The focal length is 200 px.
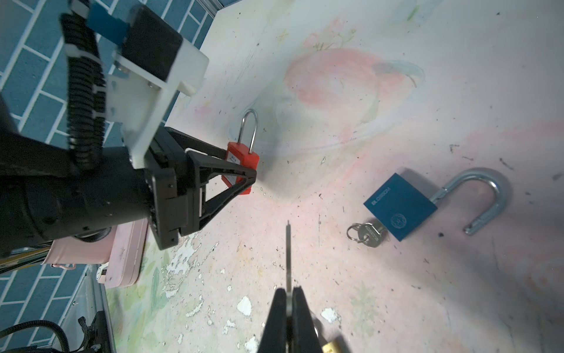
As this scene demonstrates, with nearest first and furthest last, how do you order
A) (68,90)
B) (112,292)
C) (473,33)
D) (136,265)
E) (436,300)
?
(68,90) → (436,300) → (473,33) → (136,265) → (112,292)

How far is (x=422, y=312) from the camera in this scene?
13.7cm

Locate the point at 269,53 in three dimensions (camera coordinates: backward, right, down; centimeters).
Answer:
(-33.6, -2.9, -20.8)

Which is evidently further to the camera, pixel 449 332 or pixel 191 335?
pixel 191 335

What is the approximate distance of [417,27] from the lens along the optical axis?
19.7 cm

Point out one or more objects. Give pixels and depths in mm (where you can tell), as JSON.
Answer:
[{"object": "key", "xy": [288, 254]}, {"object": "blue lock", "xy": [399, 210], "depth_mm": 149}]

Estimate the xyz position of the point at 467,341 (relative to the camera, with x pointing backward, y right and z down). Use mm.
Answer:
(-121, 111, 90)

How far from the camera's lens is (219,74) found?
423mm

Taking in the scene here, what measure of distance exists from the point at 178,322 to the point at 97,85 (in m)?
0.289

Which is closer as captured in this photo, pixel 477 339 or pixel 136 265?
pixel 477 339

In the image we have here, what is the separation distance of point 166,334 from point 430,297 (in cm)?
34.0

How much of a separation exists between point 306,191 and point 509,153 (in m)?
0.156

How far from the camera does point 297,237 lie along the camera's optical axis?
0.683ft

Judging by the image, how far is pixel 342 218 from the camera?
0.613 feet

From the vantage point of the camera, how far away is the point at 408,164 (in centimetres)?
16.7

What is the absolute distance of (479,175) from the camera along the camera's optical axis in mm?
138

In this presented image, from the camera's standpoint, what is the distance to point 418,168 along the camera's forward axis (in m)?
0.163

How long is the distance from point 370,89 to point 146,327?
45.9 centimetres
